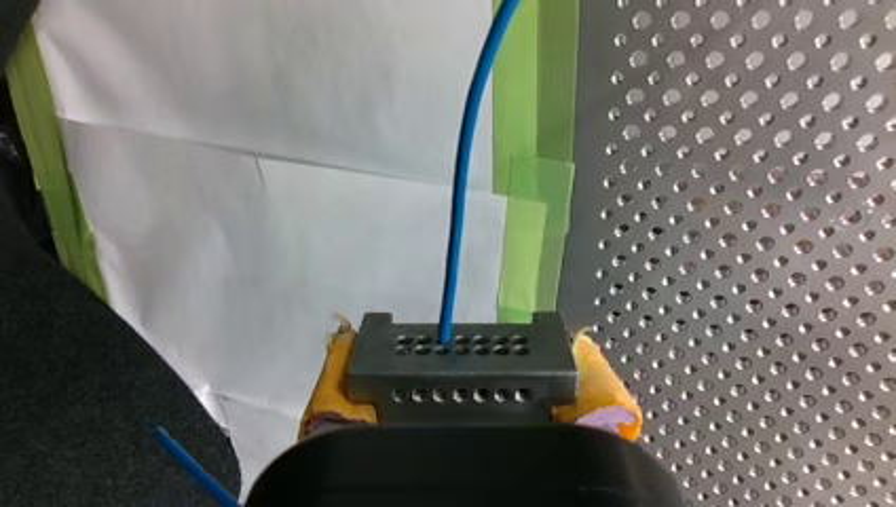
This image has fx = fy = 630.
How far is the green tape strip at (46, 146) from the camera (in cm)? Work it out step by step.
Actual size ~ 20.9 cm
Edge pixels: (18, 46), (85, 284)
Apparent size = sqrt((85 - 18)**2 + (284 - 46)**2) = 247 px
Depth = focal length * actual size / apparent size = 630 * 20.9 / 247 = 53.3 cm
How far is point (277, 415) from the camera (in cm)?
59.8
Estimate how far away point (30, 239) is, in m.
0.580
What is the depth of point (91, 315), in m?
0.583
